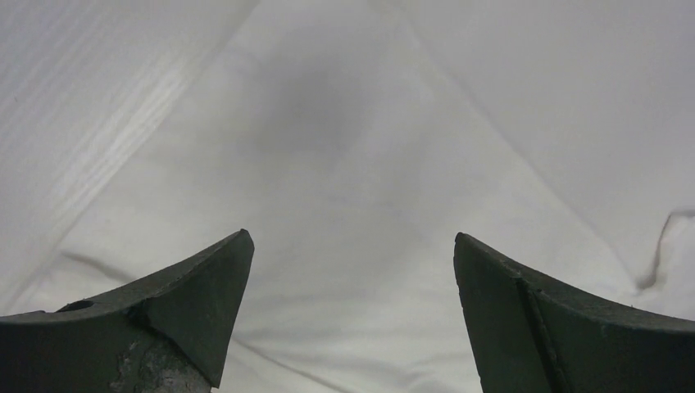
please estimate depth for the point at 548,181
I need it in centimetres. 28.3 centimetres.
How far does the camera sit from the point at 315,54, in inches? 8.1 inches.
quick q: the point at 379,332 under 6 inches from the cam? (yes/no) No.
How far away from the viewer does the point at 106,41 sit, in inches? 6.9 inches.
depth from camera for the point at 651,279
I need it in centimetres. 35.8 centimetres.
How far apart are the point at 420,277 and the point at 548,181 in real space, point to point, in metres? 0.130 metres.
